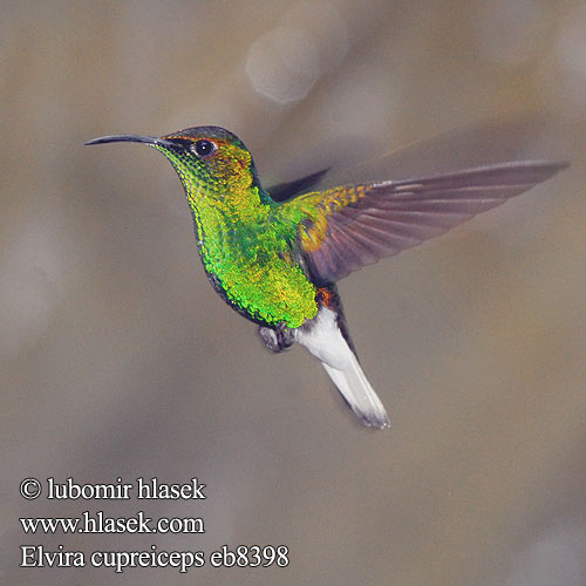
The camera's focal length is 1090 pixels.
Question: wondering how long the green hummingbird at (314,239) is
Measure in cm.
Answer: Maybe 8.1 cm.

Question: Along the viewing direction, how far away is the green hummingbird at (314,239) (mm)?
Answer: Roughly 189 mm.

